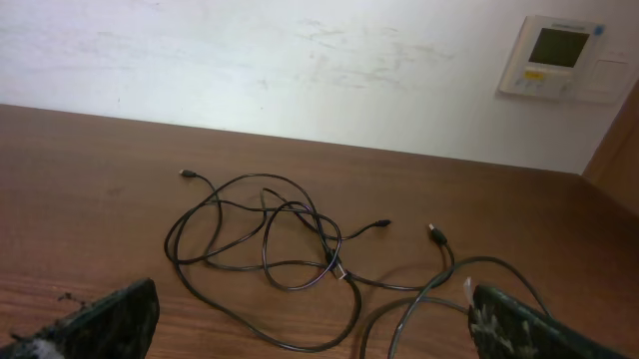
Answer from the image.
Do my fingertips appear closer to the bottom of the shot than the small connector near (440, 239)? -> yes
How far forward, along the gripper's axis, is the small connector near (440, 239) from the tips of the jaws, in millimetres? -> ~261 millimetres
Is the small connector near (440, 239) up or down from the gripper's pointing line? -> down
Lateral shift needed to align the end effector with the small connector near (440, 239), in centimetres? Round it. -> right: 15 centimetres
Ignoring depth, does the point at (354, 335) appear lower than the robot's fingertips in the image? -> yes
